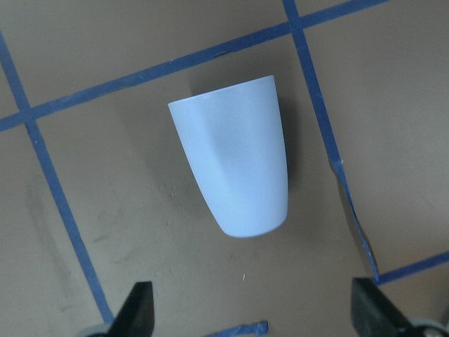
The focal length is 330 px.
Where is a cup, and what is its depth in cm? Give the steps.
Pixel: (228, 126)
Edge pixels: (220, 89), (259, 233)
Size in pixels = √((259 - 220)² + (233 - 89)²) = 149 px
Actual size ≈ 10.6 cm
Distance = focal length · actual size / size in pixels = 330 · 10.6 / 149 = 23.5 cm
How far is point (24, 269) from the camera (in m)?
0.288
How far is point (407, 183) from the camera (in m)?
0.289
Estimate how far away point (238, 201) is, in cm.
23.1
